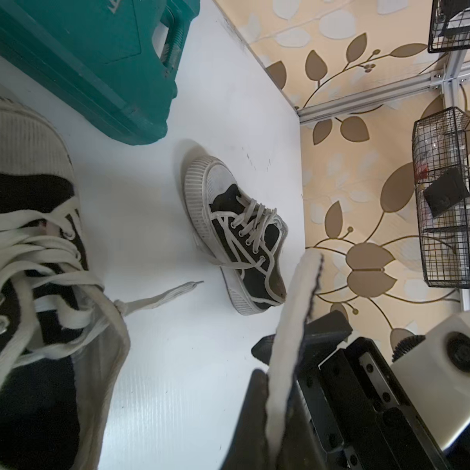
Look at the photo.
[request] What distance lies between the shoe seen at [241, 230] and the tips of the gripper?
[reply] Estimated at 26.5 cm.
